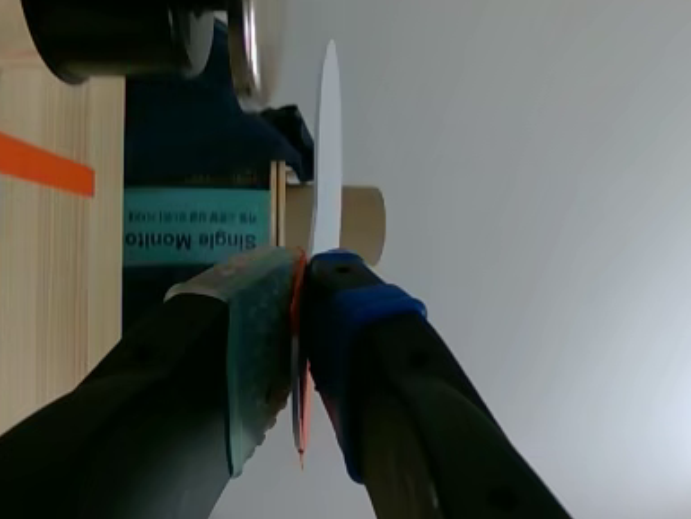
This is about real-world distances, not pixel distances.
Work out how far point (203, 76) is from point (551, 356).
Looks like 1.057 metres.
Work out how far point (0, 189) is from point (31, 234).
Looks like 0.041 metres.
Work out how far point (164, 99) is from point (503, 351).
Looks like 1.028 metres.
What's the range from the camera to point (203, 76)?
It's about 0.621 metres away.
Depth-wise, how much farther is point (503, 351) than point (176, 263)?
0.836 metres.
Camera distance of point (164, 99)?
Maybe 0.584 metres.
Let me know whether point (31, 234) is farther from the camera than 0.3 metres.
Yes
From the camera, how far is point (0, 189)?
Its depth is about 0.348 metres.
